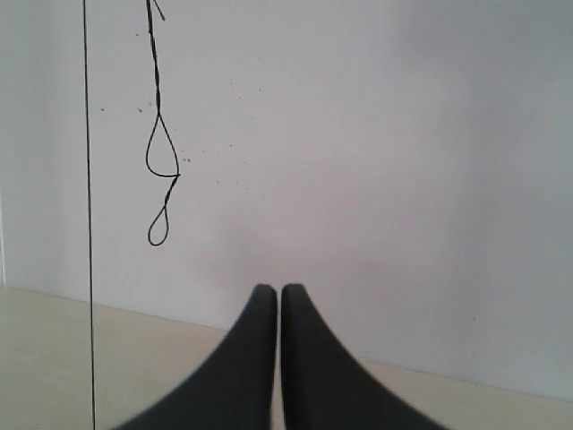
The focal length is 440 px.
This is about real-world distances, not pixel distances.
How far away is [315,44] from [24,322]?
73.3 cm

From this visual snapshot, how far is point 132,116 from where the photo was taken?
791mm

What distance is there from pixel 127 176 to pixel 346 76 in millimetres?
443

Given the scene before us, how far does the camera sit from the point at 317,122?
67.4 cm

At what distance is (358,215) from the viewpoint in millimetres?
678

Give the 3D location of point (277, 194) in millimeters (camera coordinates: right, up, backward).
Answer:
(-12, 3, -721)

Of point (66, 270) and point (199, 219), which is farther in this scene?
point (66, 270)

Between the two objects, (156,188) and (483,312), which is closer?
(483,312)

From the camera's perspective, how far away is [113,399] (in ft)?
1.98

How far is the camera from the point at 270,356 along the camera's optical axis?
0.08 m

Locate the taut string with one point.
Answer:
(89, 215)

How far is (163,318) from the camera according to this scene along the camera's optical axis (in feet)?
2.81

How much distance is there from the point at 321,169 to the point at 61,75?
0.53 meters

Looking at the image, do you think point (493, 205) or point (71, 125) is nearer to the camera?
point (493, 205)

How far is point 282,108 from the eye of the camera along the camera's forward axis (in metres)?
0.69

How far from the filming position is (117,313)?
896mm

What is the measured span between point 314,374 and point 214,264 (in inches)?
29.05

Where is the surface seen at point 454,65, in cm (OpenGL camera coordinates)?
(22.5, 17.4, -59.3)
